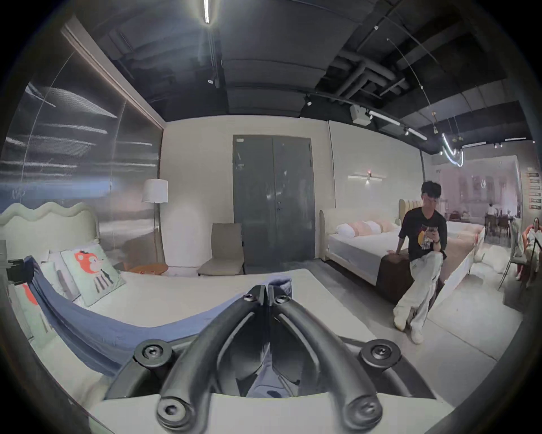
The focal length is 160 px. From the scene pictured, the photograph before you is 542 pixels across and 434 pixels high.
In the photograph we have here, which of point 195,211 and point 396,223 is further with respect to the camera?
point 396,223

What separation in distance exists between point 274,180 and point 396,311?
8.161 feet

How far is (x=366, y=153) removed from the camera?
2966 mm

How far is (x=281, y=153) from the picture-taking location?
8.879 feet

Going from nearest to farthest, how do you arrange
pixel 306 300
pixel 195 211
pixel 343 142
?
pixel 306 300 → pixel 195 211 → pixel 343 142

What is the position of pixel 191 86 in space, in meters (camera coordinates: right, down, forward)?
(-1.652, -2.728, 2.333)

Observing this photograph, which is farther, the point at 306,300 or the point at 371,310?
the point at 371,310

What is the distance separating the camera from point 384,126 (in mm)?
2828

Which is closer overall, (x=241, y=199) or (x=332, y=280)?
(x=332, y=280)

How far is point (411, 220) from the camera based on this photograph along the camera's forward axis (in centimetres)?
108.8

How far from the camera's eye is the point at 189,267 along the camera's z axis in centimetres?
250.8

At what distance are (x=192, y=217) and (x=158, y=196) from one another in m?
0.828

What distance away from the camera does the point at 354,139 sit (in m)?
2.902

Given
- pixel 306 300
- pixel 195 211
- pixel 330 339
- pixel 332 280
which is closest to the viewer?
pixel 330 339

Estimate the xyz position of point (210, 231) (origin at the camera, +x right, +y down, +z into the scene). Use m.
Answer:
(-1.018, 0.233, 2.579)

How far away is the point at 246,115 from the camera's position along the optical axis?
2558mm

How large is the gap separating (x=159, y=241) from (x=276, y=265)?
208.6cm

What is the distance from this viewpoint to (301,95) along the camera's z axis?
6.597 feet

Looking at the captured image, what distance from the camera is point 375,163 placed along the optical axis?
3.012 meters

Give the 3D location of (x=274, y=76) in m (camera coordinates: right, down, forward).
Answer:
(0.045, -1.891, 1.611)

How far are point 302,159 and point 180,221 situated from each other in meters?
2.421

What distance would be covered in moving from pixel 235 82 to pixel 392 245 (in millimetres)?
3021

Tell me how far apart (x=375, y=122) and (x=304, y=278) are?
4.216 metres
